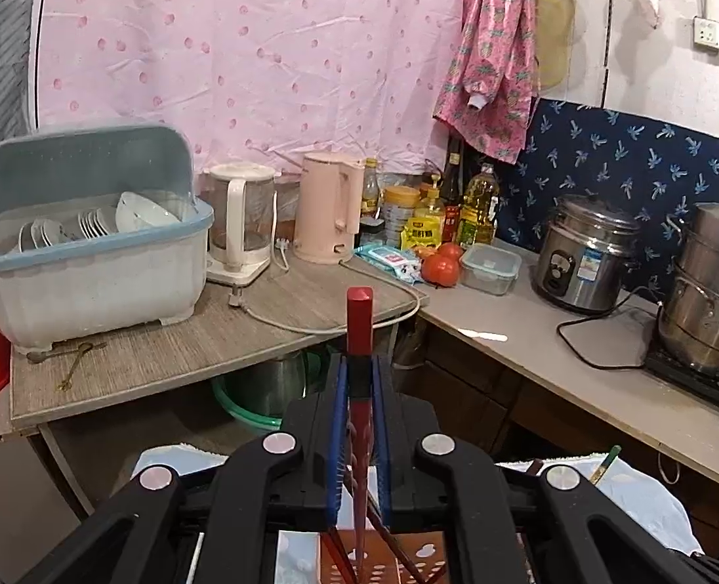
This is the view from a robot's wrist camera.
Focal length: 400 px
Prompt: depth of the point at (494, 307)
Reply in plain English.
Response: About 0.91 m.

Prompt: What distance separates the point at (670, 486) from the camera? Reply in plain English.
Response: It's 0.54 m away.

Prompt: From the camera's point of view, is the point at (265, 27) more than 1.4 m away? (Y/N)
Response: N

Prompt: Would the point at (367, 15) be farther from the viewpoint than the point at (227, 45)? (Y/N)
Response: Y

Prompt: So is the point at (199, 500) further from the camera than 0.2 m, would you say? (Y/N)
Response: N

